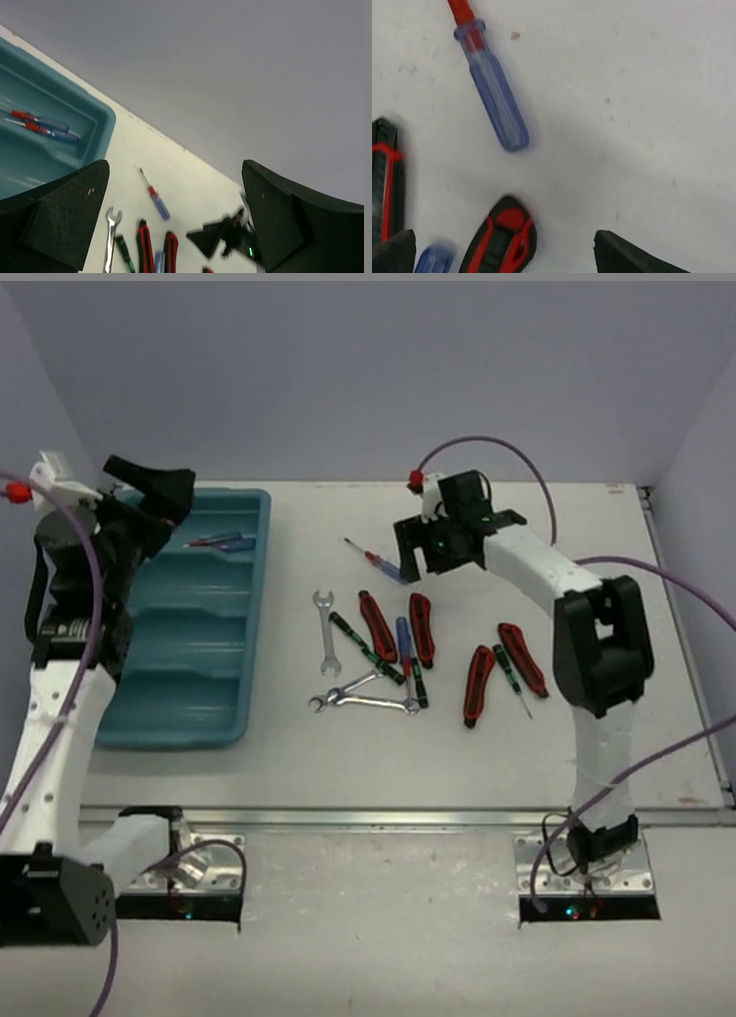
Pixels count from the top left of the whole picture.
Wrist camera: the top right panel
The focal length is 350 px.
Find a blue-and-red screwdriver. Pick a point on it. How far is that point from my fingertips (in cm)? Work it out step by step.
Where the fingertips would meet: at (502, 239), depth: about 14.9 cm
Blue-and-red screwdriver: at (491, 86), depth: about 21.8 cm
Ahead = object depth - fingertip depth = 21.8 - 14.9 = 6.9 cm
Right of the fingertips: about -0.8 cm
Down from the fingertips: about -8.5 cm
Straight-line distance = sqrt(ahead^2 + right^2 + down^2) = sqrt(6.9^2 + (-0.8)^2 + (-8.5)^2) = 11.0 cm
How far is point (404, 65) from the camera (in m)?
0.232
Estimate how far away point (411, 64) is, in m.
0.232
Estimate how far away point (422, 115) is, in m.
0.235
